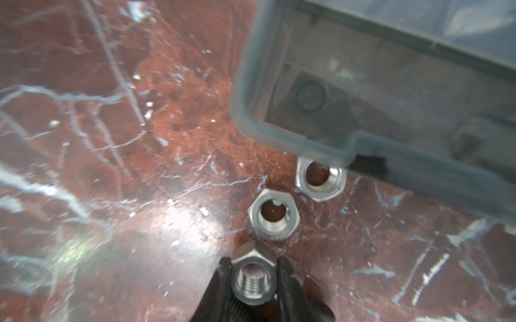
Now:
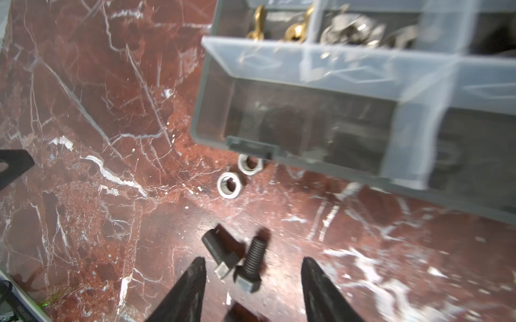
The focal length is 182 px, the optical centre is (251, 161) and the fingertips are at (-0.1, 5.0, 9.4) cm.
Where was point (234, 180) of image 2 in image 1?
[286, 204]
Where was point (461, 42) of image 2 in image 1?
out of view
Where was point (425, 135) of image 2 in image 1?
out of view
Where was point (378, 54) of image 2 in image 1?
out of view
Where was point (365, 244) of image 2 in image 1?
[479, 310]
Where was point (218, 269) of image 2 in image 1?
out of view
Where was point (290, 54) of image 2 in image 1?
out of view
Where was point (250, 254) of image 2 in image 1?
out of view
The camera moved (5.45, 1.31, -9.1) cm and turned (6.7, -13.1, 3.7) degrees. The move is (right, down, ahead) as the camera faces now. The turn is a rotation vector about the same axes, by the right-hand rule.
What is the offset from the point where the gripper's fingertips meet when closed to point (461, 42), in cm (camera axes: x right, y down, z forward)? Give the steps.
Same point in image 1: out of view, so can't triangulate
Depth by eye ≈ 8.8 cm
Right of the camera ≈ 10.1 cm
Down from the camera ≈ -5.4 cm
Offset = (right, down, depth) − fingertips = (10.1, -5.4, 8.8) − (-0.1, 5.0, 9.4) = (10.2, -10.4, -0.6) cm
Between the fingers? no
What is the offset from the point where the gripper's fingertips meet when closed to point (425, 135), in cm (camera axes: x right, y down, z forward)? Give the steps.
Same point in image 1: out of view, so can't triangulate
Depth by eye ≈ 9.5 cm
Right of the camera = (x − centre x) × depth ÷ focal length = (425 − 251) × 9.5 ÷ 182 = 9.1 cm
Down from the camera = (y − centre y) × depth ÷ focal length = (135 − 161) × 9.5 ÷ 182 = -1.4 cm
Offset = (right, down, depth) − fingertips = (9.1, -1.4, 9.5) − (-0.1, 5.0, 9.4) = (9.2, -6.4, 0.1) cm
Between the fingers? no
